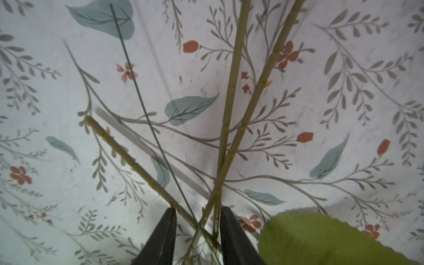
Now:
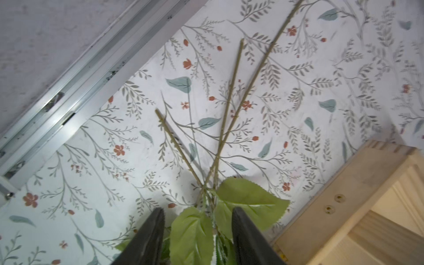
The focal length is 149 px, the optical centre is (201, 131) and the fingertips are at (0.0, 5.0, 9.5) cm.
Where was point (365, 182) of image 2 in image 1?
out of view
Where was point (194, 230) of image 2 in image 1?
out of view
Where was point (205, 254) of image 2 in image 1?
out of view
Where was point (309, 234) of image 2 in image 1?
out of view
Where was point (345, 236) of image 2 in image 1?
out of view
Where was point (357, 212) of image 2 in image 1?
out of view
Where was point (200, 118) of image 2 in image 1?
[167, 99]
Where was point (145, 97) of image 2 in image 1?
[34, 61]
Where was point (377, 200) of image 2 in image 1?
out of view
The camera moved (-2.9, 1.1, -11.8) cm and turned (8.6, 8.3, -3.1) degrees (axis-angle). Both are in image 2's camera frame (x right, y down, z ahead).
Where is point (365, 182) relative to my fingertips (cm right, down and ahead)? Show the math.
Same point in image 1: out of view, so can't triangulate
Depth ~ 20.4 cm
Right of the camera ~ 22.6 cm
Down from the camera ~ 6.6 cm
Offset = (right, down, depth) - fingertips = (22.6, 6.6, 20.4) - (0.0, 5.0, 9.5) = (22.6, 1.6, 10.9) cm
If I closed now, would that point be between the fingertips? no
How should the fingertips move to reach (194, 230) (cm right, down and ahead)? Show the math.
Same point in image 1: out of view, so can't triangulate
Depth ~ 17.3 cm
Right of the camera ~ -0.8 cm
Down from the camera ~ 10.9 cm
Offset = (right, down, depth) - fingertips = (-0.8, 10.9, 17.3) - (0.0, 5.0, 9.5) = (-0.8, 5.9, 7.8) cm
If I closed now, would that point be between the fingertips? no
